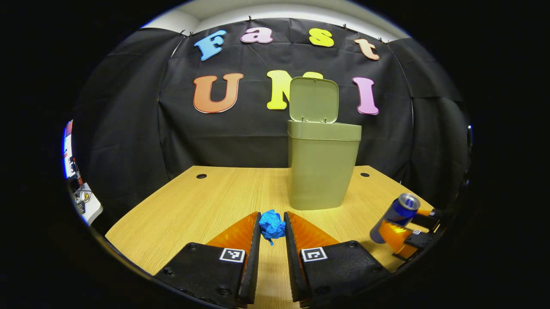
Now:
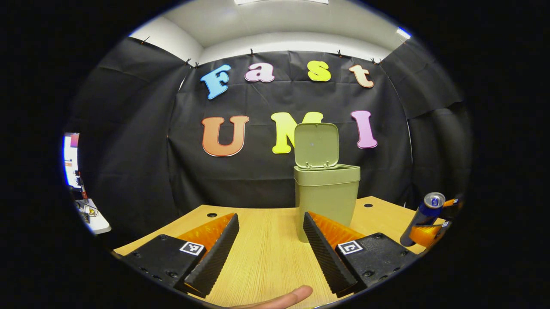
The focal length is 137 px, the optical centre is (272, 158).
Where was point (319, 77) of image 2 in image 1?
[321, 42]
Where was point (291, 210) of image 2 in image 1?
[284, 170]
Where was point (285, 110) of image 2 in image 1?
[283, 69]
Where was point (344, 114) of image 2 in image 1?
[346, 78]
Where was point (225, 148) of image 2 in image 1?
[217, 104]
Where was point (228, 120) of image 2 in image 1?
[221, 77]
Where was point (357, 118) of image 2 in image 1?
[359, 83]
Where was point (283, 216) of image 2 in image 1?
[275, 177]
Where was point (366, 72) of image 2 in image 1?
[372, 46]
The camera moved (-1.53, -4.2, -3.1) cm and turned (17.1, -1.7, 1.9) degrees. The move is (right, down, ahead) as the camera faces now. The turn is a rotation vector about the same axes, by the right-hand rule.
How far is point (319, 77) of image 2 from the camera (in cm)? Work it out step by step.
Same point in image 1: (321, 42)
Lens distortion: too large to triangulate
Depth ≈ 80.7 cm
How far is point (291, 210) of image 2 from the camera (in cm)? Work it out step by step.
Same point in image 1: (284, 170)
Lens distortion: too large to triangulate
Depth ≈ 66.1 cm
